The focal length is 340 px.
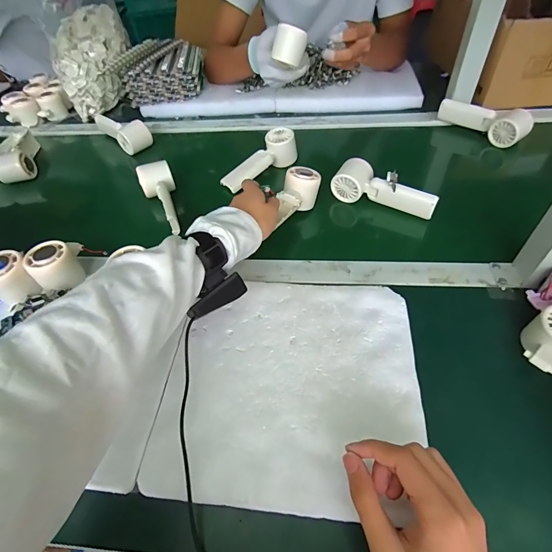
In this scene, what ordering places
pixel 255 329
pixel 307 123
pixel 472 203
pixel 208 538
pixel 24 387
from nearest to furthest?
pixel 24 387 < pixel 208 538 < pixel 255 329 < pixel 307 123 < pixel 472 203

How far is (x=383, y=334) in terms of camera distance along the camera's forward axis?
398 mm

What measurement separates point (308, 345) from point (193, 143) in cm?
70.8

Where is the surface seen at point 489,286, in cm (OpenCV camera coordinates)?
(28.0, 1.4, 44.4)

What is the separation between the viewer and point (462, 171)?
2.710 feet

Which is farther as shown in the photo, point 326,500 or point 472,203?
point 472,203

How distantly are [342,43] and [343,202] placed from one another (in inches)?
12.26

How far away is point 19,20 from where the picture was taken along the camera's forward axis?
0.935m

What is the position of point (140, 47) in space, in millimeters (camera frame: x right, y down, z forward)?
(-329, -557, 812)

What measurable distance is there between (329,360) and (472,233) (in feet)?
2.120

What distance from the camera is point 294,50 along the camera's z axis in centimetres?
57.6

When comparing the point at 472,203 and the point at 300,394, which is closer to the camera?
the point at 300,394

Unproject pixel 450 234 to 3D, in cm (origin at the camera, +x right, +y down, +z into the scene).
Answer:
(44.7, -10.6, 86.3)

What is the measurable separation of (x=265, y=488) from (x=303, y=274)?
0.262m

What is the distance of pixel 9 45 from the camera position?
95.8 centimetres

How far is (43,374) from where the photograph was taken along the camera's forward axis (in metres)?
0.228

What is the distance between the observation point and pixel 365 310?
420 millimetres

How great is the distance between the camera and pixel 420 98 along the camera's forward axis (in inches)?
29.01

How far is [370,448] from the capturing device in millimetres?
265

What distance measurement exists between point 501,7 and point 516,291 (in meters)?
0.485

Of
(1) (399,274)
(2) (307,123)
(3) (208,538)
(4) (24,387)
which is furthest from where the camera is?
(2) (307,123)

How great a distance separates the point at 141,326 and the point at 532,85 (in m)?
0.854

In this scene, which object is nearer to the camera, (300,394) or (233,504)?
(233,504)
